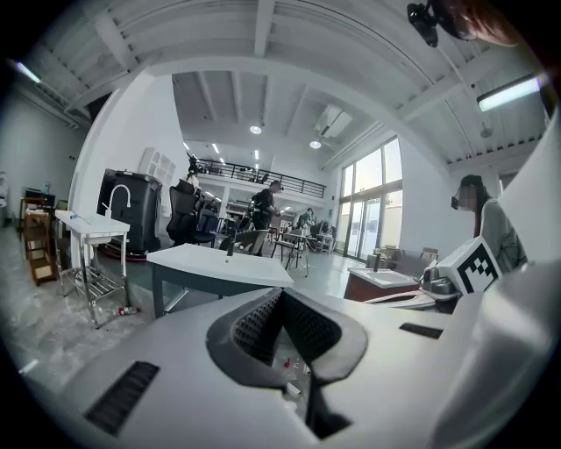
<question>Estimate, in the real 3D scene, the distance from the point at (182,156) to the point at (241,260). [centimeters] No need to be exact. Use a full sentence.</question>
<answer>The real-world distance between the point at (182,156) and the point at (241,260) is approximately 422 centimeters.</answer>
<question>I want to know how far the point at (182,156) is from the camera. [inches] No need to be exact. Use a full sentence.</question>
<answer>The camera sees the point at (182,156) at a depth of 126 inches.</answer>
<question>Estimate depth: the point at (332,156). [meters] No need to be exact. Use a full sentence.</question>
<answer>The range from the camera to the point at (332,156) is 5.78 meters.</answer>
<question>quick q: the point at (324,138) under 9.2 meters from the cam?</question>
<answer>Yep.</answer>
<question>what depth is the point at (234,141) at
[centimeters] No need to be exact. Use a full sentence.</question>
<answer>In camera coordinates, the point at (234,141) has a depth of 598 centimeters.</answer>
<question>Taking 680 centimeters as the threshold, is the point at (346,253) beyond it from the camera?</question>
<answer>Nope.</answer>
